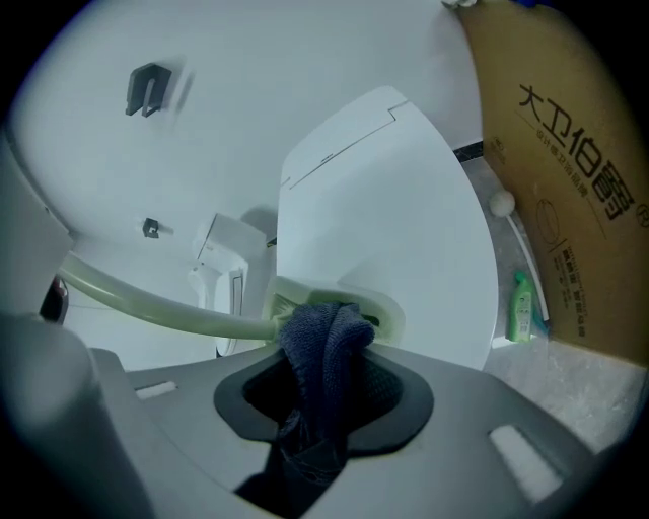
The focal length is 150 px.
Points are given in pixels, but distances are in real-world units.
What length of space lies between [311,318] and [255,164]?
767 mm

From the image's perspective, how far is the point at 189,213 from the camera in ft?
2.740

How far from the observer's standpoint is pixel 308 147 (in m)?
0.384

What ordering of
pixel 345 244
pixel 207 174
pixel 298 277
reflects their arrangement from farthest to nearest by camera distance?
1. pixel 207 174
2. pixel 298 277
3. pixel 345 244

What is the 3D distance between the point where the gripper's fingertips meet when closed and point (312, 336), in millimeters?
25

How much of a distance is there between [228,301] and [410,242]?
30.37 inches

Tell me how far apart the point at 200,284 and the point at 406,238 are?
1.863 metres

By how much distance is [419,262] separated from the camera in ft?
0.543

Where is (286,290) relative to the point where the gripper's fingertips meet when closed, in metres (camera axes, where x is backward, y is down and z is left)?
(-0.025, -0.030, 0.027)

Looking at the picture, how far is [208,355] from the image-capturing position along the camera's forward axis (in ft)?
5.203

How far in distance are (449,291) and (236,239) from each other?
2.747ft

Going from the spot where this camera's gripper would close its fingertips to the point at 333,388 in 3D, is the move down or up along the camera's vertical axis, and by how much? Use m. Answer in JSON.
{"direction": "down", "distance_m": 0.018}

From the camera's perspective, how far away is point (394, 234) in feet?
0.629

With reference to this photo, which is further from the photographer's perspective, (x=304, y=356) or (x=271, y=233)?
(x=271, y=233)

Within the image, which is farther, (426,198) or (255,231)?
(255,231)

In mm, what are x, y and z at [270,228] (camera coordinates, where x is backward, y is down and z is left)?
(-1111, -272, 417)

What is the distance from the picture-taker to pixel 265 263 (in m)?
0.844

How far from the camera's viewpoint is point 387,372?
0.201ft

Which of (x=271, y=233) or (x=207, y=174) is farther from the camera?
(x=271, y=233)

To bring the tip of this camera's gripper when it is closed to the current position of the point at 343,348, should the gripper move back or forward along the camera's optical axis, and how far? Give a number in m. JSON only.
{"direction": "back", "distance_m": 0.027}

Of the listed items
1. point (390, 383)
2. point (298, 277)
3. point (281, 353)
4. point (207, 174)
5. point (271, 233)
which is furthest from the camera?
point (271, 233)

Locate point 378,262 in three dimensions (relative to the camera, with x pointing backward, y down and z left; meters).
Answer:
(-0.201, -0.003, -0.073)

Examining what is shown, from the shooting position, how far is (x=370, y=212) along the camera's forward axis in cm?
22.3

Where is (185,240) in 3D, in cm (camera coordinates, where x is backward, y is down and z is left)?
(-117.1, -22.9, 135.8)

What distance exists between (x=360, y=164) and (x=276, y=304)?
0.274m

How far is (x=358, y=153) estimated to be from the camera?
0.259 metres

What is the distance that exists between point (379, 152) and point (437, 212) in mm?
156
